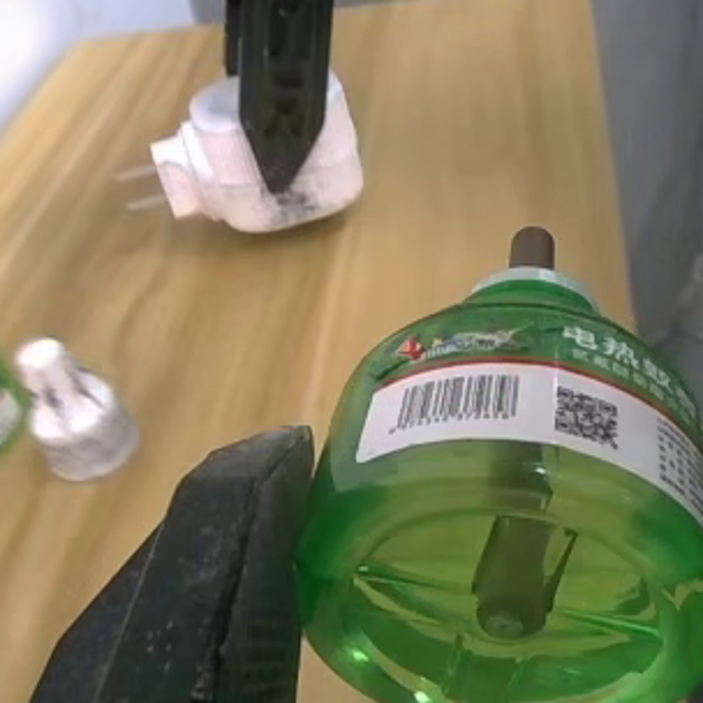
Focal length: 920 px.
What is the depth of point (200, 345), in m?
0.318
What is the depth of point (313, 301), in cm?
32.4
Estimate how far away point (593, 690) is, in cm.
9.4
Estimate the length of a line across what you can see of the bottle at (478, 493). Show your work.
Actual span ~ 4.7 cm
Endpoints: (359, 365), (673, 702)
Apparent span = sqrt((673 - 359)**2 + (702 - 365)**2) = 461 px
